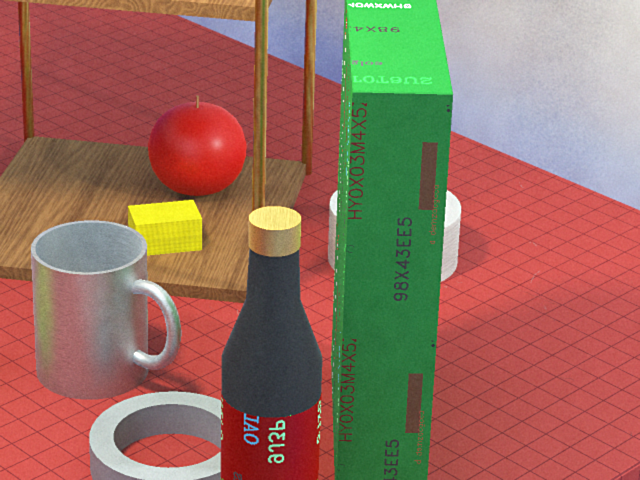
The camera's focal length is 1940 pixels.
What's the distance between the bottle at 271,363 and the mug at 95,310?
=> 24.1 cm
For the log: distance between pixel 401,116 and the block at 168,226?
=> 43.5 cm
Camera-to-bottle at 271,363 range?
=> 112.3 cm
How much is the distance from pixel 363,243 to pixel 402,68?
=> 10.7 cm
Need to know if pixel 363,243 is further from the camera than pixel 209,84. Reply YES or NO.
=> NO
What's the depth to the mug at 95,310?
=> 132.7 cm
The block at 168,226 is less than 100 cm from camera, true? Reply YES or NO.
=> NO
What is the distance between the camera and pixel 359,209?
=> 115.1 cm
